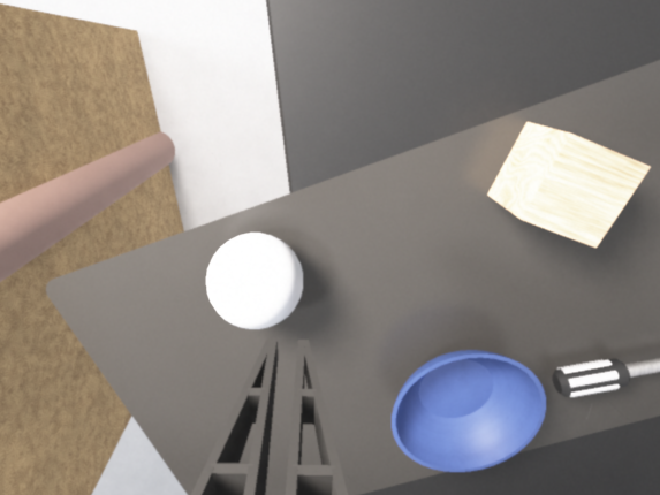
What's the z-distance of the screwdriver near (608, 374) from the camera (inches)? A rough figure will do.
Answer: Roughly 12 inches.
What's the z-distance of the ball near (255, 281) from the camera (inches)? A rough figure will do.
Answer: Roughly 9 inches.
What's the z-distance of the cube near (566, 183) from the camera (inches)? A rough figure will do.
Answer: Roughly 9 inches.
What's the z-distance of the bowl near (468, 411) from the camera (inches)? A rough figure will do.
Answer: Roughly 13 inches.
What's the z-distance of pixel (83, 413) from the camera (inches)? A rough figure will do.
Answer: Roughly 24 inches.
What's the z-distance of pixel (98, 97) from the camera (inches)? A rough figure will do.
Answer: Roughly 30 inches.
